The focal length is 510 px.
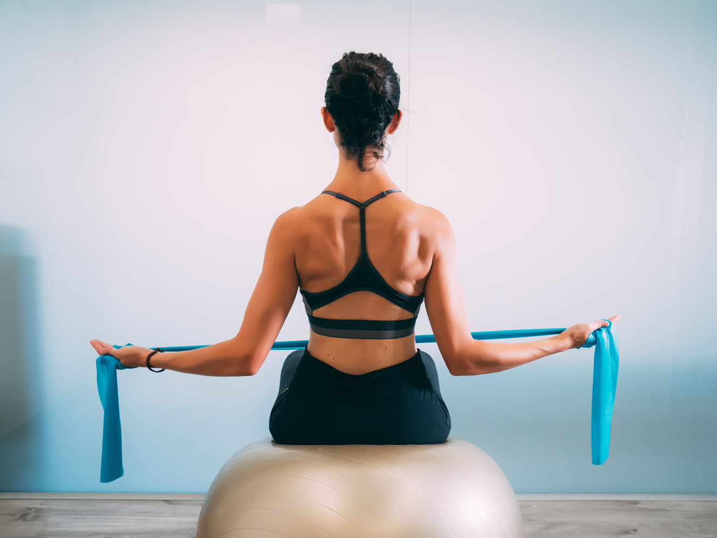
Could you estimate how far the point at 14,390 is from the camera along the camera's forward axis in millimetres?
2347

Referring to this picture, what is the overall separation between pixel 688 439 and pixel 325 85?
2.30 meters

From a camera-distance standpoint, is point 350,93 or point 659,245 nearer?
point 350,93

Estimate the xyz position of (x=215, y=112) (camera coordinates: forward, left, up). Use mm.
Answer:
(2194, 610, 667)

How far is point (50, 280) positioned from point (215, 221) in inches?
30.7

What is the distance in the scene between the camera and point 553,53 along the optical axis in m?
2.16

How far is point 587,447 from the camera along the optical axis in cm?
236

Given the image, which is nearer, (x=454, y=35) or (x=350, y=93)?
(x=350, y=93)

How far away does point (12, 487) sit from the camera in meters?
2.38

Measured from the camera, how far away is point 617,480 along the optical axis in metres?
2.35

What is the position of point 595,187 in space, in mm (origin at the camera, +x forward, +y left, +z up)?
(2219, -1035, 355)

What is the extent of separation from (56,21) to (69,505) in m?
2.08

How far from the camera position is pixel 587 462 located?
92.7 inches

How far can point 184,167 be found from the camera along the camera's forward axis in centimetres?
221

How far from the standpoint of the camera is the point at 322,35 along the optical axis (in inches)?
85.3

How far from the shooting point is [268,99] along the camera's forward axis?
2.19 m

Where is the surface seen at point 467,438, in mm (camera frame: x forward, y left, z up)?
(2374, -506, -787)

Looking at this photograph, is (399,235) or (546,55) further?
(546,55)

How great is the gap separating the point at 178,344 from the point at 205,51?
4.18 feet

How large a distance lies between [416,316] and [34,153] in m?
1.88

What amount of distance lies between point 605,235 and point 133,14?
2.24m
